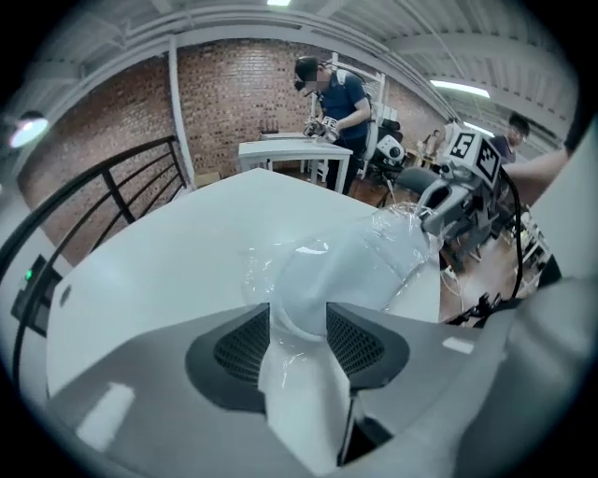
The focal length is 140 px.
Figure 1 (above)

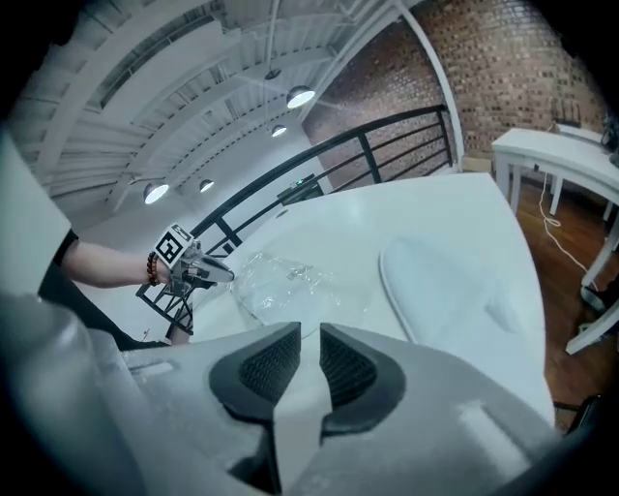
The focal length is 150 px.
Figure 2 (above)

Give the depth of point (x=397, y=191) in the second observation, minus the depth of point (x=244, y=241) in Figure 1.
81 millimetres
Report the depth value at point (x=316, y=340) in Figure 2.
147 millimetres
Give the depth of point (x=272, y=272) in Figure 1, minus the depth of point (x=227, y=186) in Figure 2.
-4579 millimetres
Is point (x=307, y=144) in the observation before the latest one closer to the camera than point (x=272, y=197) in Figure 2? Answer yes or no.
yes
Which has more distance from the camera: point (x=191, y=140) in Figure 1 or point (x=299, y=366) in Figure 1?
point (x=191, y=140) in Figure 1
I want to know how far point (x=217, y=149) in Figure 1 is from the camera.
1883 millimetres
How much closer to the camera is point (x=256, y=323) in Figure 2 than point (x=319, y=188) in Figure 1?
174 millimetres
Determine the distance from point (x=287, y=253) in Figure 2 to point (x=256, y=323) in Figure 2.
171 millimetres
